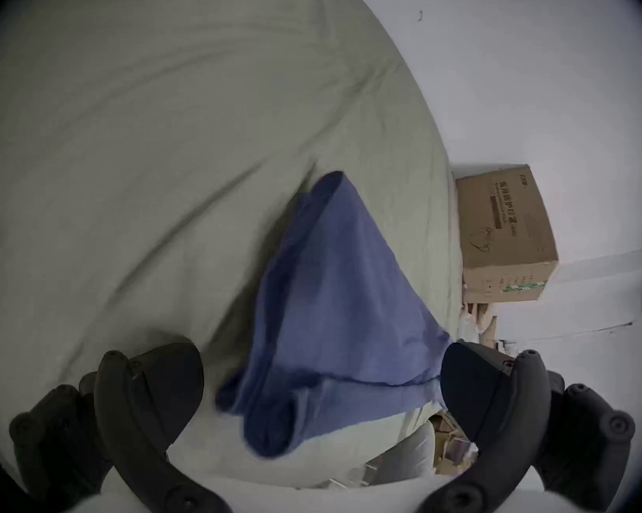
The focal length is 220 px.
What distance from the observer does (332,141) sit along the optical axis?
16.3cm

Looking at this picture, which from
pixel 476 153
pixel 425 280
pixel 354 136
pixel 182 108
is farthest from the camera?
pixel 476 153

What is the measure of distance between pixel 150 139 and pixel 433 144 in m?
0.750

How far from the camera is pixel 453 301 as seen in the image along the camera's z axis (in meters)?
0.599

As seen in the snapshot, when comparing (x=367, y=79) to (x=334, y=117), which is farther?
(x=367, y=79)

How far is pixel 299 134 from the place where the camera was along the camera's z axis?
5.25 inches

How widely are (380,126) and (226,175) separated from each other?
0.765ft

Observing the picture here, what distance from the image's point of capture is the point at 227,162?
93mm

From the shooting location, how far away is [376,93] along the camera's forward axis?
26.0 centimetres

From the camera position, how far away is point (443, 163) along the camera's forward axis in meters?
0.727

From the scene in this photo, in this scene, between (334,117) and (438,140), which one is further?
(438,140)

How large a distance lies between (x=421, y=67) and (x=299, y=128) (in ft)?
3.151

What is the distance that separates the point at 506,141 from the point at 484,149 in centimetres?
14.0

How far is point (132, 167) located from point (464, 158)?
1358 mm

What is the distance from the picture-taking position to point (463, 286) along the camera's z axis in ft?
3.343

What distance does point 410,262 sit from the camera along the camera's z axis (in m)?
0.280

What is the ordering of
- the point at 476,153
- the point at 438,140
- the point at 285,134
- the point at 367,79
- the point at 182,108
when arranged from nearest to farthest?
the point at 182,108 → the point at 285,134 → the point at 367,79 → the point at 438,140 → the point at 476,153

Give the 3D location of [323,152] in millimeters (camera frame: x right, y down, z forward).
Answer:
(2, -77, 153)

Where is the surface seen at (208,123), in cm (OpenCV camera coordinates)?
(-5.4, -6.2, 8.4)

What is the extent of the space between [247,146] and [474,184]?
134.6 centimetres

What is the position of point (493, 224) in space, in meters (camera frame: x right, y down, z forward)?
(0.842, -0.145, 0.871)

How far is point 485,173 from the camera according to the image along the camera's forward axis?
39.74 inches

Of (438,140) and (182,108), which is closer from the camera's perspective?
(182,108)
